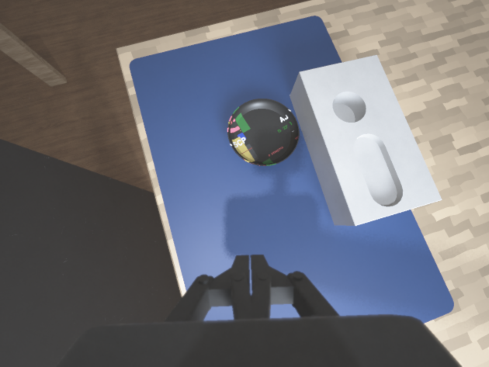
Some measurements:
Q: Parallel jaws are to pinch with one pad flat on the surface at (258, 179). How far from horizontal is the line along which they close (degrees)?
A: 90
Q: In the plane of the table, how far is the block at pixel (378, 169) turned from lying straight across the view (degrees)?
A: 75
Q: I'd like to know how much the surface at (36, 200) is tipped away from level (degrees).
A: 90
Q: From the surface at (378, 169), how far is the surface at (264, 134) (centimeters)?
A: 13.0
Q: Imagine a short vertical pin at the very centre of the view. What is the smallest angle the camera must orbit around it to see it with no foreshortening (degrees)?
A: 79
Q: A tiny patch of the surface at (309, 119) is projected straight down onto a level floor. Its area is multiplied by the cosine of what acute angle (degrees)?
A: 90
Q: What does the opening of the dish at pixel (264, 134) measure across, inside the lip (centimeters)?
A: 8.3
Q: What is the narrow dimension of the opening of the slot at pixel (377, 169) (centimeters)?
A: 3.4
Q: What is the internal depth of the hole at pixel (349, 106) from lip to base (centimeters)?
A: 2.2
